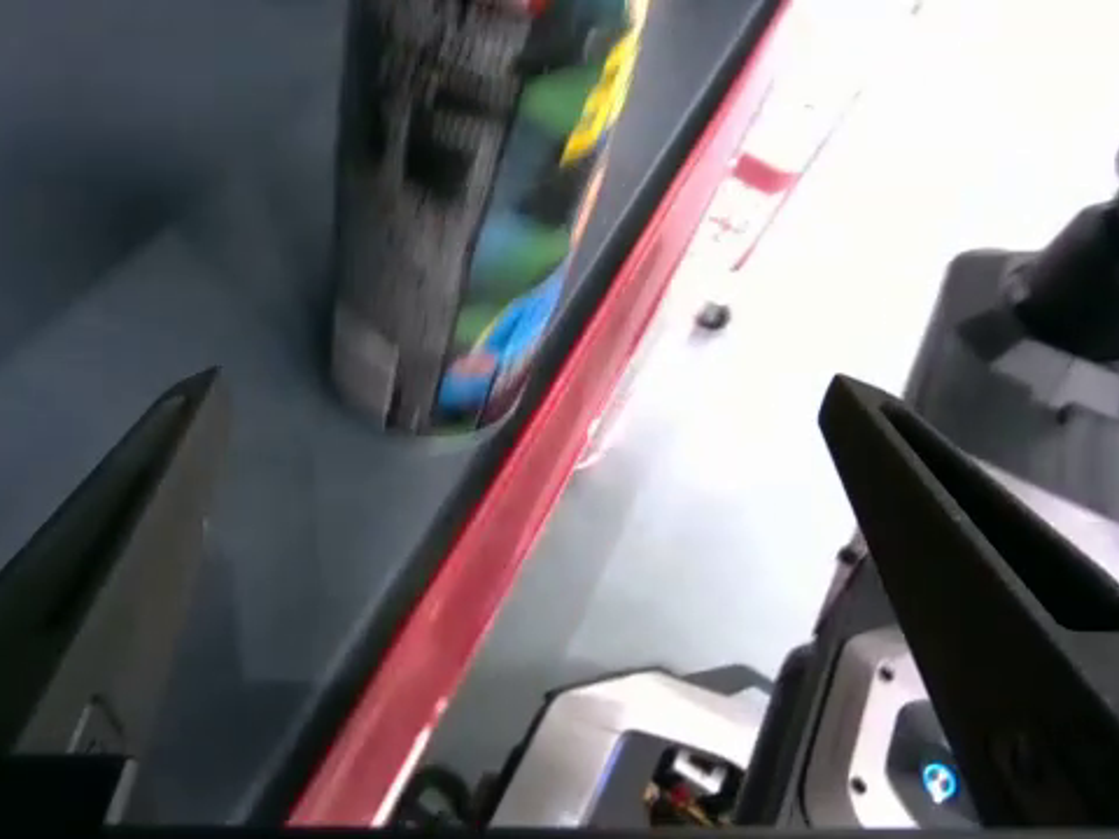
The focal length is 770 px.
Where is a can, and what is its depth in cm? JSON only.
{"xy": [488, 80], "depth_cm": 14.0}
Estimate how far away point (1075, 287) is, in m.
0.468
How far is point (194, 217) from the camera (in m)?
0.269
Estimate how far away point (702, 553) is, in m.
1.333
